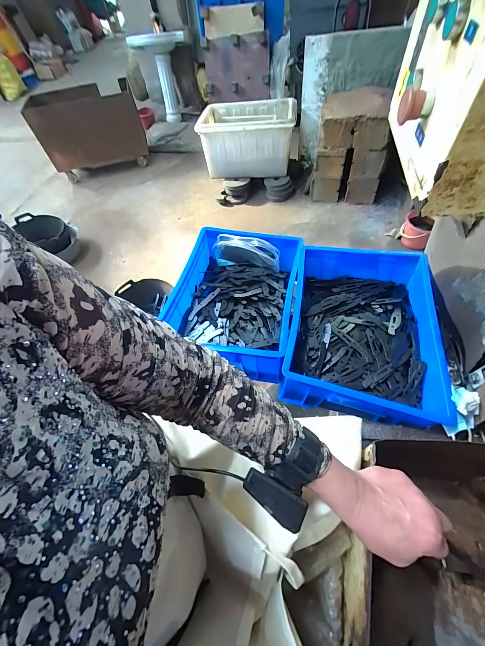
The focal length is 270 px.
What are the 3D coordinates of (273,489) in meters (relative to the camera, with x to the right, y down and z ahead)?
(0.033, 0.181, 0.289)

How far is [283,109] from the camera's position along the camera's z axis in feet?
7.226

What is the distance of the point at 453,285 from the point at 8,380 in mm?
699

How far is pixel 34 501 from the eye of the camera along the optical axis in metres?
0.156

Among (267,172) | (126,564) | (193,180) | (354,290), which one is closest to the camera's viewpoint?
(126,564)

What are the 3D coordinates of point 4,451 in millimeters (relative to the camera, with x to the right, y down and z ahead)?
(-131, 71, 147)

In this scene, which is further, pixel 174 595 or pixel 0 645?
pixel 174 595

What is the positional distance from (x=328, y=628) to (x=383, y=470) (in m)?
0.230

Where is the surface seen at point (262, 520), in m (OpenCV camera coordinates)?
(0.025, 0.249, 0.337)

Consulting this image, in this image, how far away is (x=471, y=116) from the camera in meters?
0.254

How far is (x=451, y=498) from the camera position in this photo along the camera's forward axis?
47.8 cm

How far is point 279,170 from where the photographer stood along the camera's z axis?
1970mm

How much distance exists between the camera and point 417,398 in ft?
1.771

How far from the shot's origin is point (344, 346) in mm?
619

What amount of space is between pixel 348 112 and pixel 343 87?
587 mm

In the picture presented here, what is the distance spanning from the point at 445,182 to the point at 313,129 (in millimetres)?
2088

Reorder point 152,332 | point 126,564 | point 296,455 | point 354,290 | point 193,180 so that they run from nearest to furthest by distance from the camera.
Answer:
point 126,564, point 152,332, point 296,455, point 354,290, point 193,180

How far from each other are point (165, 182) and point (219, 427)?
9.053 ft

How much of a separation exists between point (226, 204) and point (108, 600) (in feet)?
7.449

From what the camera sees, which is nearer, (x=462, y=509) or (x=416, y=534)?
(x=416, y=534)

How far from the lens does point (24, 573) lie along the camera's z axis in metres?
0.142

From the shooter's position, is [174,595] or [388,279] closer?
[174,595]

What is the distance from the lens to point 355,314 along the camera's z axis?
66.9cm
